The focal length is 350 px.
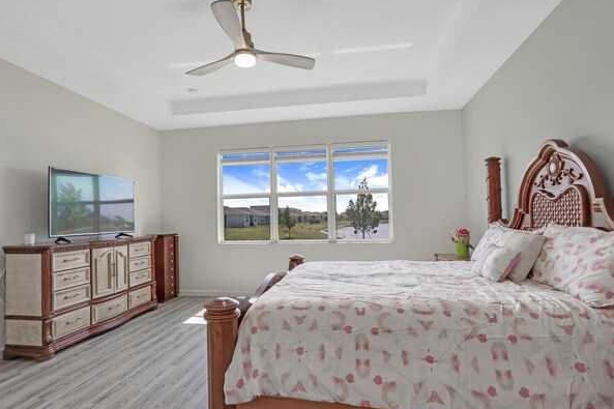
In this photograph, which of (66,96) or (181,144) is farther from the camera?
(181,144)

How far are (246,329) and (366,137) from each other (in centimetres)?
381

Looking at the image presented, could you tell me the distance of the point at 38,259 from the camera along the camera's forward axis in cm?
292

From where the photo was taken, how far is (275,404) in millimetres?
1629

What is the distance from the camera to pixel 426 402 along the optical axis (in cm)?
147

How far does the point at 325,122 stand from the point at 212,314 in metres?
3.89

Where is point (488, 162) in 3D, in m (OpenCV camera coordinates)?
(1.76, -0.41, 3.42)

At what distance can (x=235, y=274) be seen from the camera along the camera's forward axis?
519 centimetres

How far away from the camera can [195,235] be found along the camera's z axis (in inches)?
209

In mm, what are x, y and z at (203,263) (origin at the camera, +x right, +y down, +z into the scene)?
(-1564, 892, 5279)

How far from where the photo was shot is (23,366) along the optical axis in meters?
2.78

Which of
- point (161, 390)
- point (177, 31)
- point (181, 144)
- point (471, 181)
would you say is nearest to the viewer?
point (161, 390)

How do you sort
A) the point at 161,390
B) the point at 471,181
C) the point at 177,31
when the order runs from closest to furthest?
the point at 161,390
the point at 177,31
the point at 471,181

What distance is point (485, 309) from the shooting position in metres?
1.55

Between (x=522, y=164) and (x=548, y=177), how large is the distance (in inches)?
21.9

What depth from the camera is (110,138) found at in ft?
14.4

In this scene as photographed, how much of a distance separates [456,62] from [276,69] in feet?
5.86

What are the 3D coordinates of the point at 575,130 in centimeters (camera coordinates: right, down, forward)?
(176, -48, 231)

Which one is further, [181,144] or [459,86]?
[181,144]

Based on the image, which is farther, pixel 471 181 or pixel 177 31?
pixel 471 181

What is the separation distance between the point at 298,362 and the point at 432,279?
3.67ft

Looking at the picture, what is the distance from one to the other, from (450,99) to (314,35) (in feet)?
7.00

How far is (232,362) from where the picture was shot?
1623 mm
